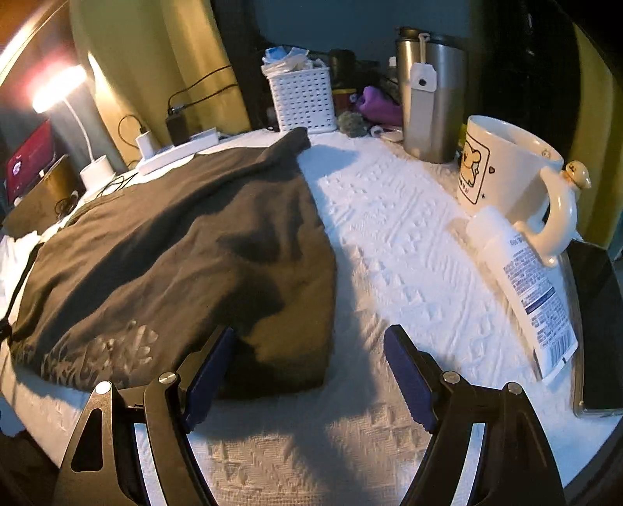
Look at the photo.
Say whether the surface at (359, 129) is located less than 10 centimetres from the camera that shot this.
nope
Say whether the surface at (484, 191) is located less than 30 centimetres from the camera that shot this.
yep
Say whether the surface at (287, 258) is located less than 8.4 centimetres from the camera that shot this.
nope
